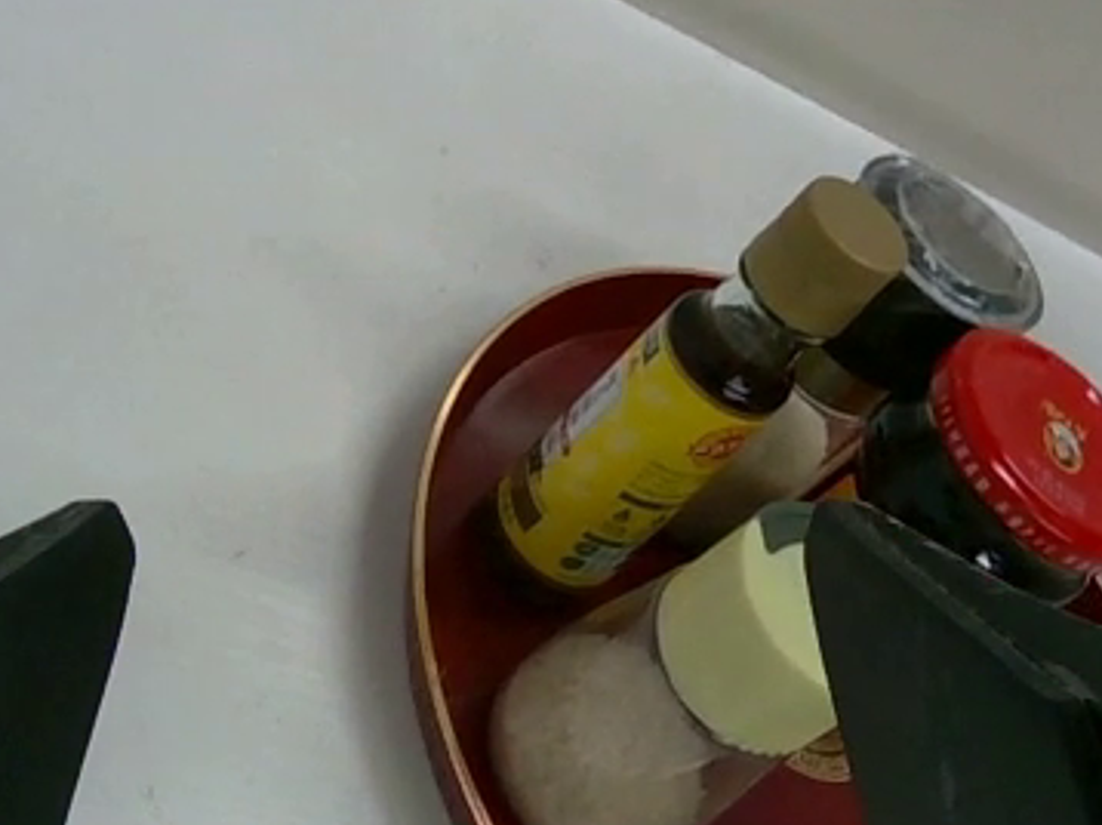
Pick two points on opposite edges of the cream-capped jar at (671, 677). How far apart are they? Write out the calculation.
True span ≈ 5.5 cm
Opposite edges: (623, 595), (740, 795)
Span in pixels = sqrt((740 - 623)^2 + (795 - 595)^2) = 232 px
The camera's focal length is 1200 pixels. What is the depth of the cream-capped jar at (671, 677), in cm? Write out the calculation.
Depth = focal length * true span / span in pixels = 1200 * 5.5 / 232 = 28.4 cm
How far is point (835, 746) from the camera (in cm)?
37.7
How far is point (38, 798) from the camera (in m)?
0.123
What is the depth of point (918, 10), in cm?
62.5
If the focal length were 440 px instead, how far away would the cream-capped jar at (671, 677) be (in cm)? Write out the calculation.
Depth = focal length * true span / span in pixels = 440 * 5.5 / 232 = 10.4 cm
